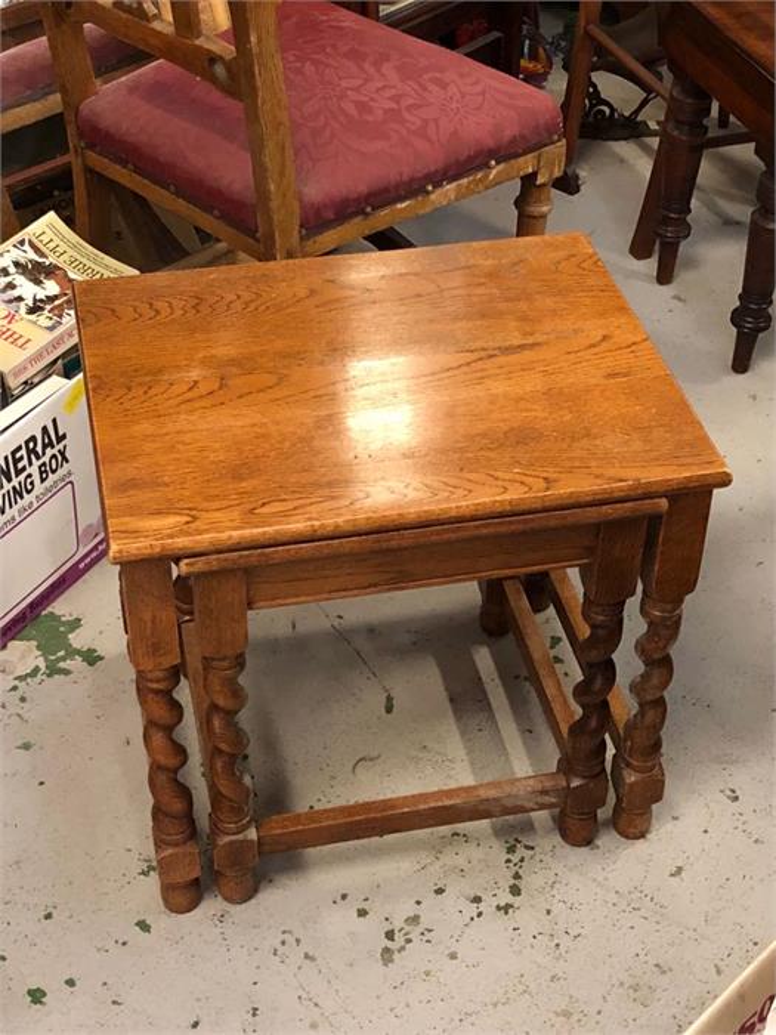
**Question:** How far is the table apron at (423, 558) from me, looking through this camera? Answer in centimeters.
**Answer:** 186.4

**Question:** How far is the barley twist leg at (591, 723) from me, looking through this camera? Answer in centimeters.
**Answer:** 205.6

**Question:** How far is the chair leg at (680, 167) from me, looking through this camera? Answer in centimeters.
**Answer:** 292.8

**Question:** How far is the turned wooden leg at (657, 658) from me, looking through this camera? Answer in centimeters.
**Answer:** 201.2

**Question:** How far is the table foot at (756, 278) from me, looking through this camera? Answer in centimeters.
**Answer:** 279.4

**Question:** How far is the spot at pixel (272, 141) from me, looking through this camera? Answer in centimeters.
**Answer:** 229.3

